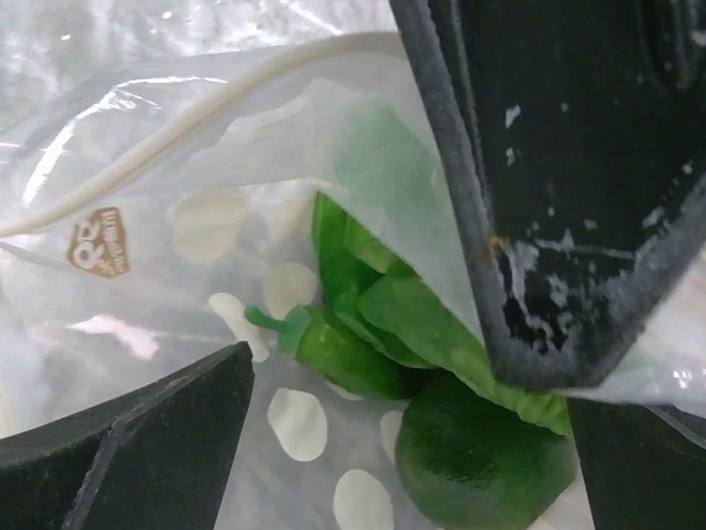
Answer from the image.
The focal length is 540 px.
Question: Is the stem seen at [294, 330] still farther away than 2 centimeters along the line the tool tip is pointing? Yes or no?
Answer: yes

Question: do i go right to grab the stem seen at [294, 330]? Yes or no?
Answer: no

